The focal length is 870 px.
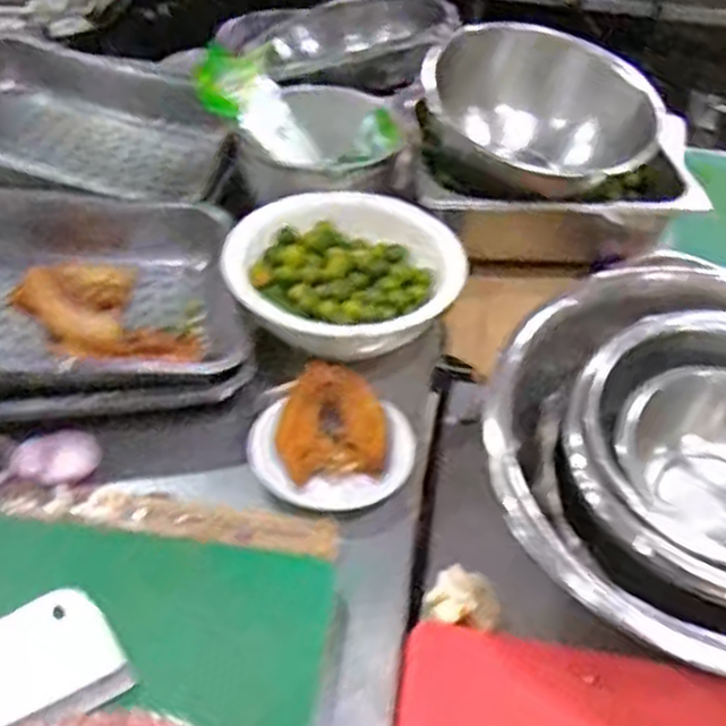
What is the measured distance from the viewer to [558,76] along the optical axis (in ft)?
3.36

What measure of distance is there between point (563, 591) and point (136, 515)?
344 mm

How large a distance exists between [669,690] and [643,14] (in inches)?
94.62

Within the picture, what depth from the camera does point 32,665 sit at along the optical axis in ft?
1.93

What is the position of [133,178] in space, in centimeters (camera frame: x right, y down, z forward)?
(-29.4, -23.6, 110.5)

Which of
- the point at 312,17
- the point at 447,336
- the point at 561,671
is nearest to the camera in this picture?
the point at 561,671

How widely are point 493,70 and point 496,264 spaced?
0.24 m

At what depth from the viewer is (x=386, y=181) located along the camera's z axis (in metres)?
1.00

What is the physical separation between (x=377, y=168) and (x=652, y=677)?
24.46 inches

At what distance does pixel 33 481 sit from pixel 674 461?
530 mm

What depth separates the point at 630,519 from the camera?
2.211ft

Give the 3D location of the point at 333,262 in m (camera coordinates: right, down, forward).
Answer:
(-0.031, -0.107, 0.920)

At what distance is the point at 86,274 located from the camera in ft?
2.92

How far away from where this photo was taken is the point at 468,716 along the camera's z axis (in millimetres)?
609

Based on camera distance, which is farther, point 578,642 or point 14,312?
point 14,312

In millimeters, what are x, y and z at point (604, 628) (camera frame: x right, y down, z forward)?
(180, 197, 649)

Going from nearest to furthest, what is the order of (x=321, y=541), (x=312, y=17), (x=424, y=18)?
1. (x=321, y=541)
2. (x=424, y=18)
3. (x=312, y=17)

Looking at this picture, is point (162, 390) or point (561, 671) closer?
point (561, 671)

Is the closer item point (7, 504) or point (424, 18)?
point (7, 504)

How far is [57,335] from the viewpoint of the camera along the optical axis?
2.745 feet

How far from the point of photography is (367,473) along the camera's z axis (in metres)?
0.74

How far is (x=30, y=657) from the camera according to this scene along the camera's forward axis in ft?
1.94

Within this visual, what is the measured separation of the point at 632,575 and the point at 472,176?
52.5cm
